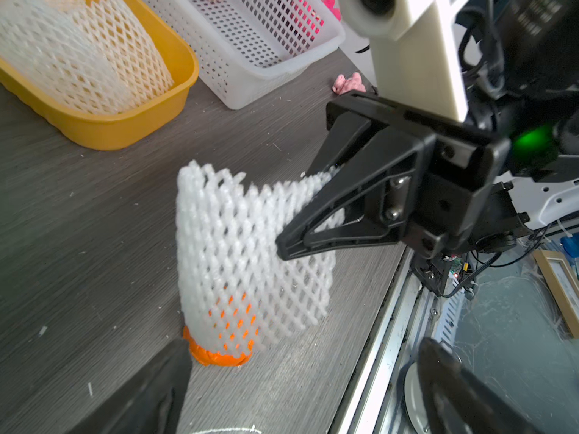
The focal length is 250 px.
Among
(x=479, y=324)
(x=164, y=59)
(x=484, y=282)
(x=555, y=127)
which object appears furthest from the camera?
(x=484, y=282)

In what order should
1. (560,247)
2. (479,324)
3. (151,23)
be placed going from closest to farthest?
(151,23) → (479,324) → (560,247)

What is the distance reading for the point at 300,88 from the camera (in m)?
0.482

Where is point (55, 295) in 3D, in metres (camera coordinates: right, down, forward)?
(-0.194, 0.061, 0.218)

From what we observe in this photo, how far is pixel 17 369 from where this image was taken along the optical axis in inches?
7.65

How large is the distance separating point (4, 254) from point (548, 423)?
74.9 cm

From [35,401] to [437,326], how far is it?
1.511 feet

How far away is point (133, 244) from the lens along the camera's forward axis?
0.844 feet

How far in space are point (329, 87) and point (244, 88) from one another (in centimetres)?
27.1

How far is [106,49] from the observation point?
253mm

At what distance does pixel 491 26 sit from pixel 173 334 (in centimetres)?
31.9

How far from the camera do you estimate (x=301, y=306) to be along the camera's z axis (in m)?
0.146

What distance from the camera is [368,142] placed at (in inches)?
4.94

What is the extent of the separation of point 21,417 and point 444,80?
32.9 centimetres

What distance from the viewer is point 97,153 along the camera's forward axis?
27.5cm

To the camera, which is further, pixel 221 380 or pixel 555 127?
pixel 221 380

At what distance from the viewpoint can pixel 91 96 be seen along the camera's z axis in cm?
22.8

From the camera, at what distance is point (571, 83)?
13.9 cm

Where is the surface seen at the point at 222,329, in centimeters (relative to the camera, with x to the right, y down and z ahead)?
(-3.5, 5.5, 13.5)

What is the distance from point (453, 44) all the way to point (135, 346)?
295 millimetres

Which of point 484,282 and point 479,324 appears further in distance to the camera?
point 484,282

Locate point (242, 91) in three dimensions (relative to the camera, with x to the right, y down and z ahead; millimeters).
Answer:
(-61, -154, 329)

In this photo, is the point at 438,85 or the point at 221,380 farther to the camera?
the point at 221,380
